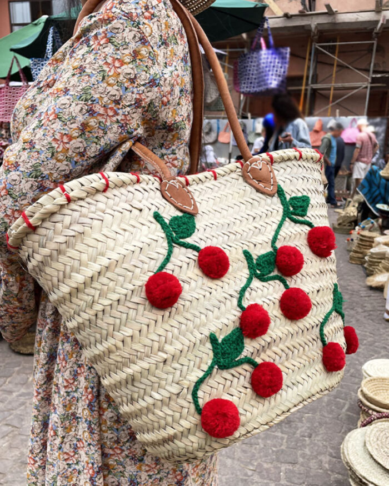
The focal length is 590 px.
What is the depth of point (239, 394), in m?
0.855
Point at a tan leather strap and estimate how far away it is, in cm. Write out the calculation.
Pixel: (222, 90)
Opposite edges: (190, 14), (248, 160)
Apparent size = sqrt((248 - 190)**2 + (160 - 14)**2) = 157 px
Real size ~ 25.5 cm
Depth = focal length * real size / apparent size = 590 * 25.5 / 157 = 95.8 cm
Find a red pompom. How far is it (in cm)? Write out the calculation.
Pixel: (220, 417)
Opposite edges: (210, 400), (229, 435)
Apparent size = sqrt((229 - 210)**2 + (435 - 400)**2) = 40 px
Real size ~ 5.5 cm
Depth = focal length * real size / apparent size = 590 * 5.5 / 40 = 81.1 cm
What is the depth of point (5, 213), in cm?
88.1
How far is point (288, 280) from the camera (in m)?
0.919
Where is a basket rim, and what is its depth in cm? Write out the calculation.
Pixel: (120, 179)
Opposite edges: (9, 228), (315, 150)
Apparent size = sqrt((315 - 9)**2 + (228 - 150)**2) = 316 px
Real size ~ 42.9 cm
Depth = focal length * real size / apparent size = 590 * 42.9 / 316 = 80.1 cm
